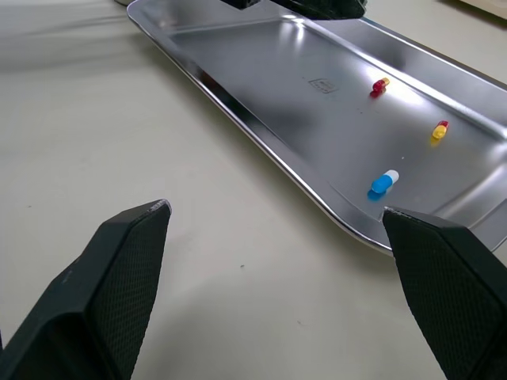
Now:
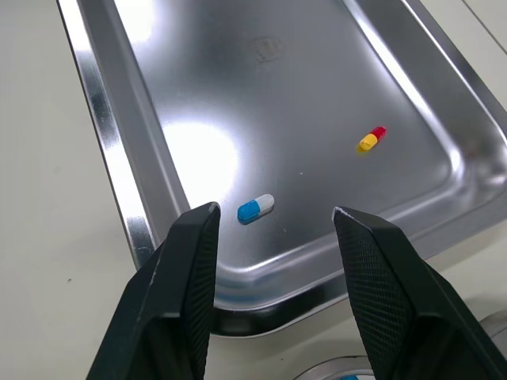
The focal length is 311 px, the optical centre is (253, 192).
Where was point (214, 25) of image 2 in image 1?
[277, 74]
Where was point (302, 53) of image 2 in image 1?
[351, 86]
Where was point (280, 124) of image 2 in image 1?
[363, 128]
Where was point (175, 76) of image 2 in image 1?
[264, 104]
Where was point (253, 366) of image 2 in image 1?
hidden
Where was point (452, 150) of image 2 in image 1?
[502, 129]
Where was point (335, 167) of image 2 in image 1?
[423, 151]
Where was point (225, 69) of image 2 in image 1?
[300, 98]
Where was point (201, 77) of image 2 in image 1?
[285, 103]
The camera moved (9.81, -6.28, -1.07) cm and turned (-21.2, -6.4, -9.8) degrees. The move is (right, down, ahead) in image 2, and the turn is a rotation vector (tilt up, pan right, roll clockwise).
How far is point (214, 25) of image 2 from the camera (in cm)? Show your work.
Match in image 1: (277, 74)
Lens distortion: small
With the camera's turn undone = (277, 74) rotated by (21.2, 6.4, 9.8) degrees = (361, -80)
Parallax in x = 361 − 214 = 147 px
Pixels from centre = 361 − 253 = 108 px
Depth = (focal length × move right − pixels from centre × move ahead) ÷ parallax = (311 × 9.81 − 108 × (-1.07)) ÷ 147 = (3050.91 − (-115.56)) ÷ 147 = 3166.47 ÷ 147 = 21.5 cm
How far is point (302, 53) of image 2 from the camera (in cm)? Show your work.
Match in image 1: (351, 86)
Lens distortion: small
With the camera's turn undone = (351, 86) rotated by (21.2, 6.4, 9.8) degrees = (452, -50)
Parallax in x = 452 − 302 = 150 px
Pixels from centre = 452 − 253 = 199 px
Depth = (focal length × move right − pixels from centre × move ahead) ÷ parallax = (311 × 9.81 − 199 × (-1.07)) ÷ 150 = (3050.91 − (-212.93)) ÷ 150 = 3263.84 ÷ 150 = 21.8 cm
